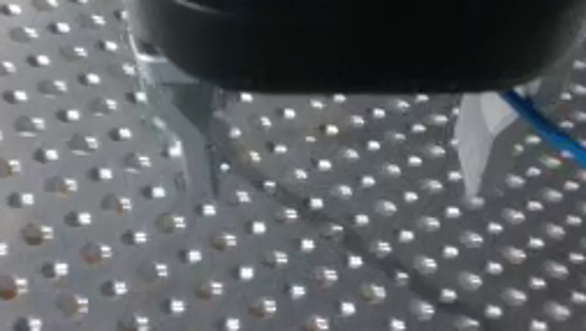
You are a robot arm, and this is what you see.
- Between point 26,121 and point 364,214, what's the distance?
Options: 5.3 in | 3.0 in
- 5.3 in
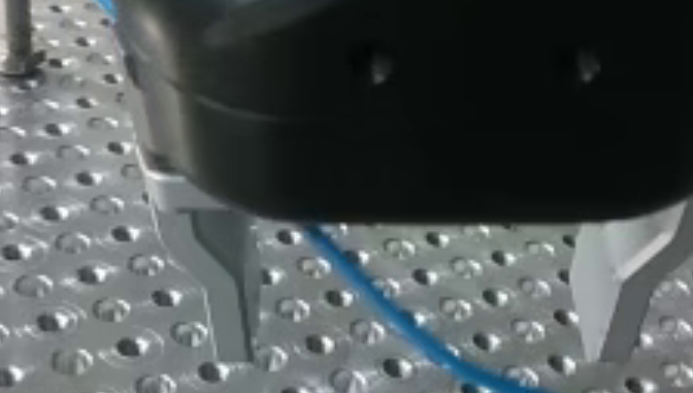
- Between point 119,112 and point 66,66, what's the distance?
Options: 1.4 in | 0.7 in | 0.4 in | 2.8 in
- 1.4 in
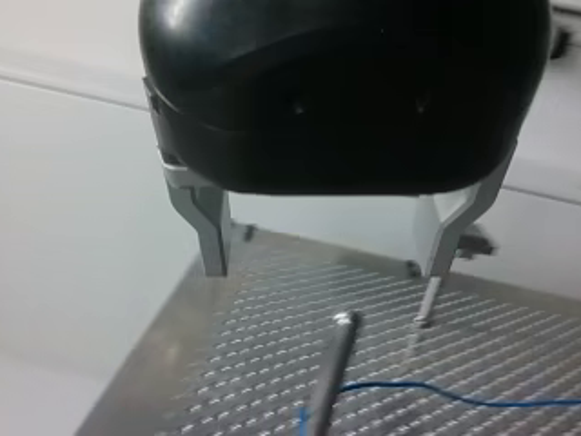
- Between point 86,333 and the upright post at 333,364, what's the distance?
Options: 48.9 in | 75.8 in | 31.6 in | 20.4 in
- 48.9 in
